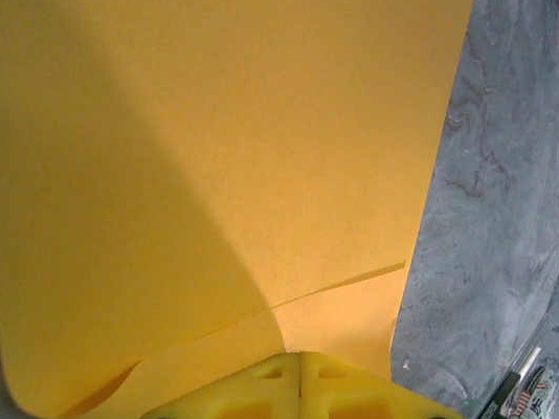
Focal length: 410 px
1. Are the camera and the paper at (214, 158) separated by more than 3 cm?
Yes
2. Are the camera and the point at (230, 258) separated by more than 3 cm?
Yes
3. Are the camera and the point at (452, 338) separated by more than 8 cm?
Yes
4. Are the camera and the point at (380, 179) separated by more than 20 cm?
No
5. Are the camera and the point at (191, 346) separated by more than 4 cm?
Yes
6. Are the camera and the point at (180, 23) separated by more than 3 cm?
Yes
